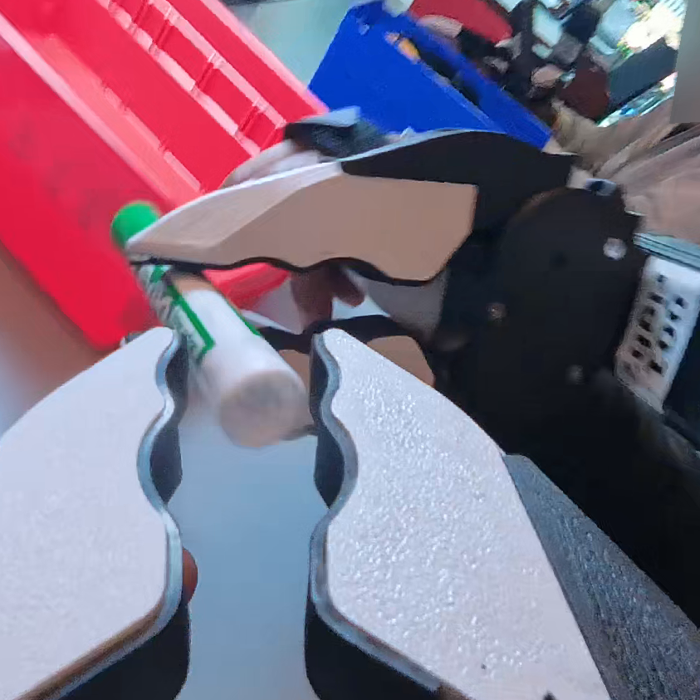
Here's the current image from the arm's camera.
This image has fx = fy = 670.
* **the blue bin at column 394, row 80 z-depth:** 28 inches
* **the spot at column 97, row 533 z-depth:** 3 inches
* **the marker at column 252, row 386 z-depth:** 5 inches
